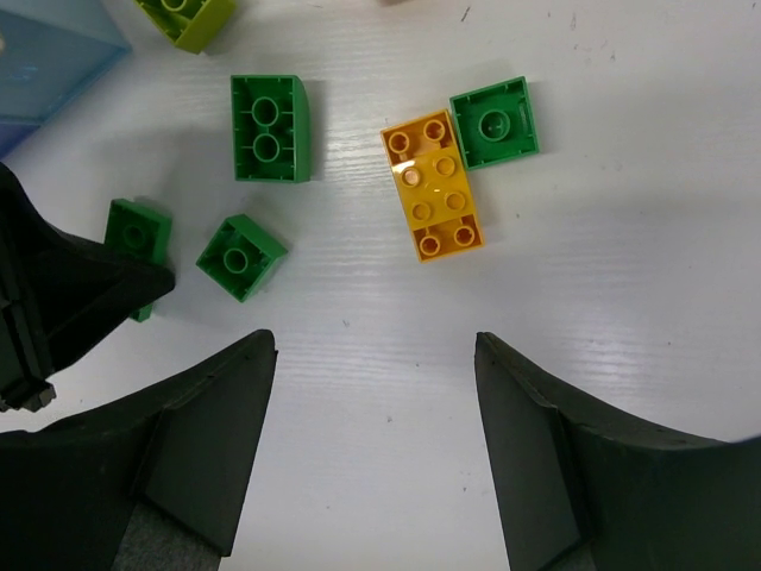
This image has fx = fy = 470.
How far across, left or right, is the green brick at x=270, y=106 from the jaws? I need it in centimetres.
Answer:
I'd say 5.2 centimetres left.
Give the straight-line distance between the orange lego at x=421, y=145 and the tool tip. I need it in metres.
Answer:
approx 0.102 metres
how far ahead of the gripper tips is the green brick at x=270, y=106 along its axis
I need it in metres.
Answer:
0.123 metres.
